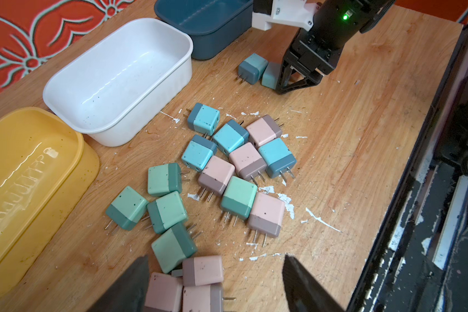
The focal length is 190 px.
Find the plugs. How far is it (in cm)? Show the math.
Location: (246, 160)
Edges: (238, 147), (256, 176)
Size in the image = √((256 - 238)² + (176 - 147)²) = 34 px
Actual size ≈ 4.9 cm
Distance = focal length · actual size / size in the image = 190 · 4.9 / 34 = 27.4 cm
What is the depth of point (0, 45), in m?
0.384
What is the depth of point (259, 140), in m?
0.288
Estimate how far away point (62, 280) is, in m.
0.250
